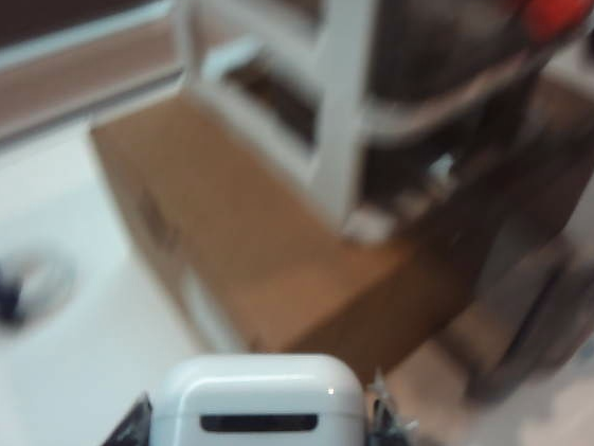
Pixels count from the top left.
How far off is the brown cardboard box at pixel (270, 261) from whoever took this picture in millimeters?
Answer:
about 194 millimeters
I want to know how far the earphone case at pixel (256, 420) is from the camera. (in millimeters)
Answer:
about 82 millimeters
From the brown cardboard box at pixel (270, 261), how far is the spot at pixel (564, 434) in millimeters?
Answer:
about 172 millimeters
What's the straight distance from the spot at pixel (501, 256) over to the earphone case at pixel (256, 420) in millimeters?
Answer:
about 227 millimeters
